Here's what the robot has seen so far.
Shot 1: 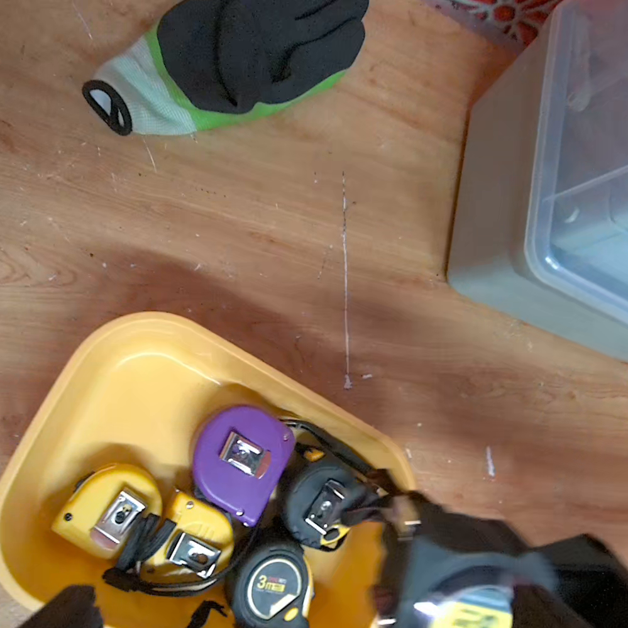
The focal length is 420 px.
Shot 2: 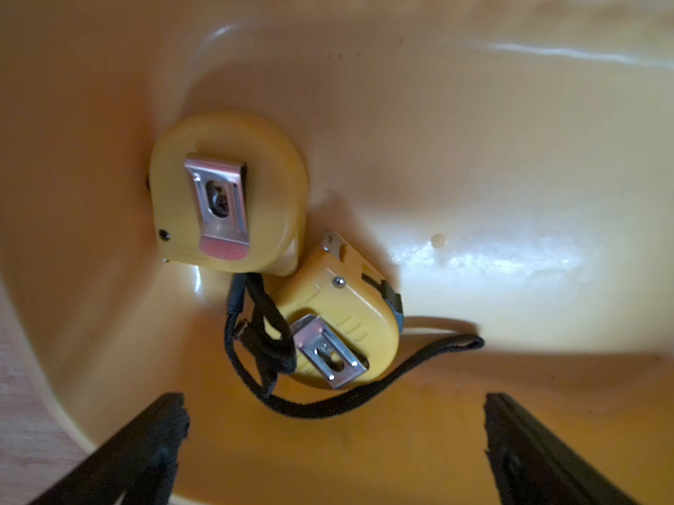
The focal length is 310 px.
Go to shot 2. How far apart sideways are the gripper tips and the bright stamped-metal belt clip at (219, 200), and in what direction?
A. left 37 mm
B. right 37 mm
A
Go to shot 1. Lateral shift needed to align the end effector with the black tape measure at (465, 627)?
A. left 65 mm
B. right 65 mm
B
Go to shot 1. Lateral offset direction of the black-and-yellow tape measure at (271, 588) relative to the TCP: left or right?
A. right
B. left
B
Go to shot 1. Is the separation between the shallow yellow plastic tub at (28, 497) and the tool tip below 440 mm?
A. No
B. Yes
B
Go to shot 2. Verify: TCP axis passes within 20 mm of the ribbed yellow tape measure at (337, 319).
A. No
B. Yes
B
